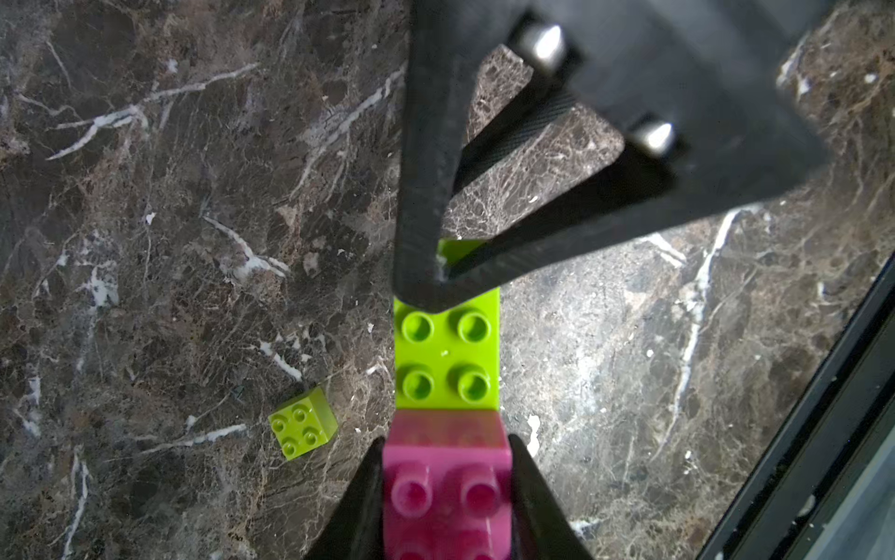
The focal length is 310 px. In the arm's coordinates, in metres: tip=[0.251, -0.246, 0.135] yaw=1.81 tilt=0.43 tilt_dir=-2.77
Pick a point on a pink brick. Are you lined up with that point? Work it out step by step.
Pink brick: pixel (445, 453)
Where the gripper would land: (440, 449)
Gap right in the image ≈ 0.002 m
Gap up in the image ≈ 0.010 m
Image right, in the arm's axes = (cos(yaw), sin(yaw)) = (cos(1.81), sin(1.81)) = (-0.237, 0.972)
Image up, in the arm's axes = (-sin(yaw), cos(yaw)) = (-0.972, -0.237)
Move = gap right × image right + gap up × image up = 0.002 × (-0.237, 0.972) + 0.010 × (-0.972, -0.237) = (-0.010, 0.000) m
Goal = tip + move = (0.251, -0.246) + (-0.010, 0.000) = (0.241, -0.246) m
Length of the move = √((-0.010)² + 0.000²) = 0.010 m
Lined up (within 0.02 m)? 0.010 < 0.02, so yes
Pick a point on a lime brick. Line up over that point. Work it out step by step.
Lime brick: pixel (303, 421)
Where the gripper would land: (440, 449)
Gap right in the image ≈ -0.096 m
Gap up in the image ≈ -0.043 m (as if seen from straight overhead; perspective puts the point's pixel above the landing spot)
Image right, in the arm's axes = (cos(yaw), sin(yaw)) = (cos(1.81), sin(1.81)) = (-0.237, 0.972)
Image up, in the arm's axes = (-sin(yaw), cos(yaw)) = (-0.972, -0.237)
Move = gap right × image right + gap up × image up = -0.096 × (-0.237, 0.972) + (-0.043) × (-0.972, -0.237) = (0.065, -0.083) m
Goal = tip + move = (0.251, -0.246) + (0.065, -0.083) = (0.316, -0.329) m
Length of the move = √(0.065² + (-0.083)²) = 0.105 m
Lined up before moving (within 0.02 m)? 0.105 ≥ 0.02, so no
